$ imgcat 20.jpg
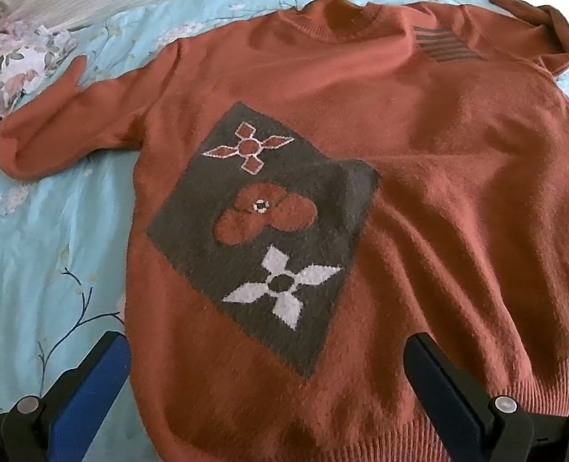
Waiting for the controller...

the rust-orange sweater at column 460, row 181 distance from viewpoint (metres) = 0.228
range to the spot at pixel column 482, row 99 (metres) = 0.280
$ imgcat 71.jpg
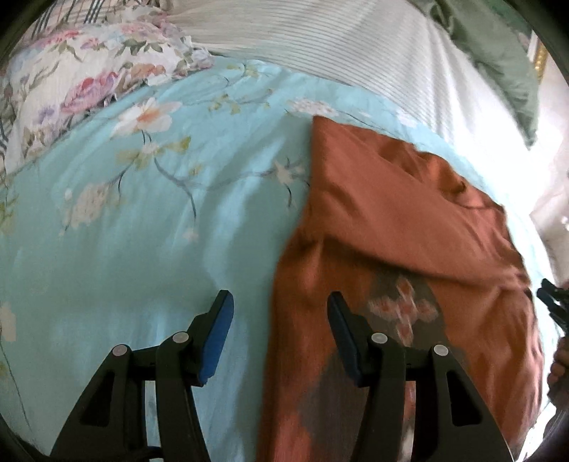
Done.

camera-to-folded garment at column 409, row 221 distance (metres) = 0.191
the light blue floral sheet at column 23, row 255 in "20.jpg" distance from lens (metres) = 0.235
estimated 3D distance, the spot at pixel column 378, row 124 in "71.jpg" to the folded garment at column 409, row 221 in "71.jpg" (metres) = 0.235
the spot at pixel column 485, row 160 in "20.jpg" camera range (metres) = 0.237
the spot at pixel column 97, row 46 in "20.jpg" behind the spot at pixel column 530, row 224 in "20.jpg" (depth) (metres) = 0.236
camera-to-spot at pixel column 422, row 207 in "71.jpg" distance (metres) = 0.216
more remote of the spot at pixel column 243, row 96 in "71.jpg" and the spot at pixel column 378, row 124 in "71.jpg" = spot at pixel column 378, row 124 in "71.jpg"
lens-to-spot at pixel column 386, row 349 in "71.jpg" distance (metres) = 0.067
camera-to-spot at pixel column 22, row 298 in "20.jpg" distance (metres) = 0.209
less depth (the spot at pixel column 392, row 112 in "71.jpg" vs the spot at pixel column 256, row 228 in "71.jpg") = spot at pixel column 256, row 228 in "71.jpg"
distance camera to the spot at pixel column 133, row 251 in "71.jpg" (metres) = 0.128
